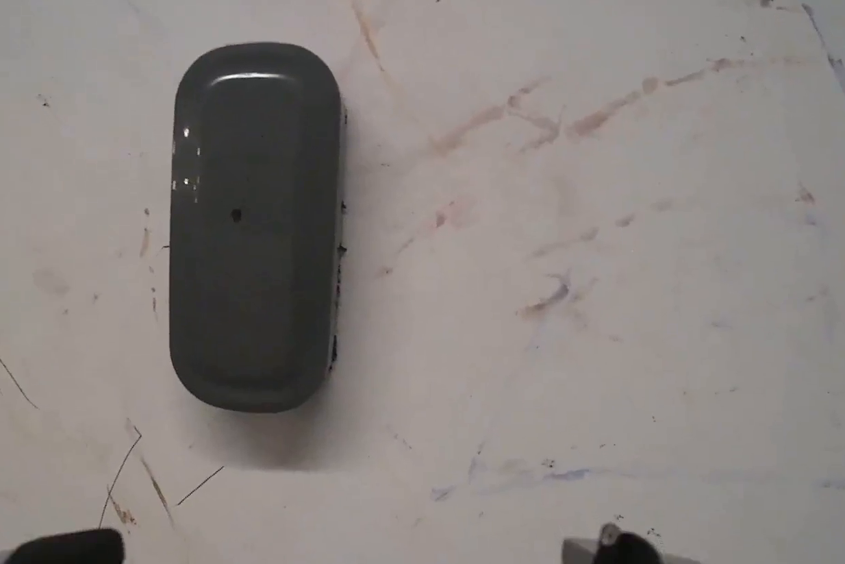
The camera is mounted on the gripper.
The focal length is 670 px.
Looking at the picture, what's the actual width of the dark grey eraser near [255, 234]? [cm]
approximately 6 cm
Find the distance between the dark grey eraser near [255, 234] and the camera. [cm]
approximately 22 cm
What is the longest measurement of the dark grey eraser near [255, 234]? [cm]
approximately 13 cm
